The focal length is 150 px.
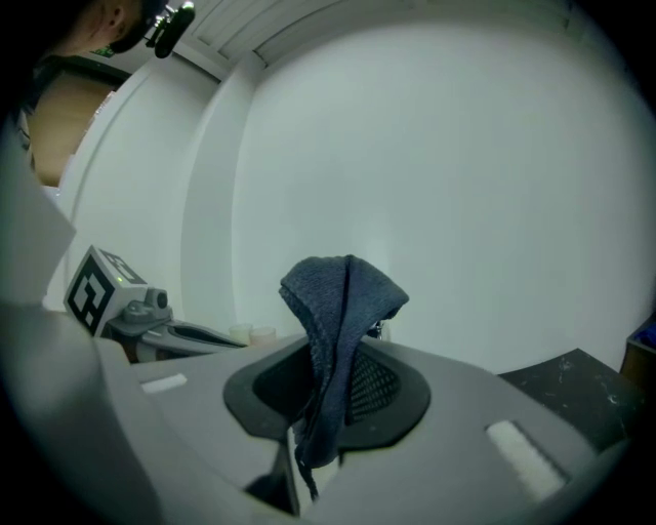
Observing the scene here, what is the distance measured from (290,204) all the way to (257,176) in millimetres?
235

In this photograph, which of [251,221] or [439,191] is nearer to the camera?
[439,191]

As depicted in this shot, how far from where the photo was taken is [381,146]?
12.66 inches

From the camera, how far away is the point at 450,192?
9.95 inches

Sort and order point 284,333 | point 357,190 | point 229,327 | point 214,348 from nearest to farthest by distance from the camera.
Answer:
point 214,348, point 357,190, point 284,333, point 229,327

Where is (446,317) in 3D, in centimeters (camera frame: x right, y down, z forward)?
(22.6, 11.2, 24.7)

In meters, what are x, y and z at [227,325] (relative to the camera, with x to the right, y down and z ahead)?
(-0.392, 0.254, 0.504)

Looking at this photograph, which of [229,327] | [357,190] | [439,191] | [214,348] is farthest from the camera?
[229,327]

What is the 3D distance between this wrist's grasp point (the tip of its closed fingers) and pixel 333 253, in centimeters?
26.9

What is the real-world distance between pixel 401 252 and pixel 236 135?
91.6 centimetres

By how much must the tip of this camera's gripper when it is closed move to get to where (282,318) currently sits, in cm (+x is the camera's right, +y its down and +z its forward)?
(-13.2, 12.2, 32.5)

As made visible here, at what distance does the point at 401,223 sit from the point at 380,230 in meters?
0.04

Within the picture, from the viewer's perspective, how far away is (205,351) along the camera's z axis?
0.10 m

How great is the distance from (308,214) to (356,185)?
0.15 meters

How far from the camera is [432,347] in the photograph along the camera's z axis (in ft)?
0.83

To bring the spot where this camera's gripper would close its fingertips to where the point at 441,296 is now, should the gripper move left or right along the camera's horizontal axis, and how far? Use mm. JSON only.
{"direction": "right", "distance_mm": 222}

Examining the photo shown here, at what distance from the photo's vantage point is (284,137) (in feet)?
1.56

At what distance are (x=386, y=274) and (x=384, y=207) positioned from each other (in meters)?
0.14

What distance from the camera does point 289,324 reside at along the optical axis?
41.9 cm

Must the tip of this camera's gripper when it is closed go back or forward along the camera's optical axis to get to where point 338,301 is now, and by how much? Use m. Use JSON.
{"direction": "back", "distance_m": 0.021}

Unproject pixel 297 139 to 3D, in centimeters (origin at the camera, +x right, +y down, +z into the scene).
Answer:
(-10.7, -40.5, 44.4)

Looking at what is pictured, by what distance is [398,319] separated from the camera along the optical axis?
0.29 meters

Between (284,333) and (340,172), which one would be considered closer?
(340,172)

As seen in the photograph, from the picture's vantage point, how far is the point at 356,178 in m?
0.35

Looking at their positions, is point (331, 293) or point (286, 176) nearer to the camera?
point (331, 293)

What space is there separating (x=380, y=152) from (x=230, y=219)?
23.70 inches

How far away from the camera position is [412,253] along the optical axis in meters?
0.29
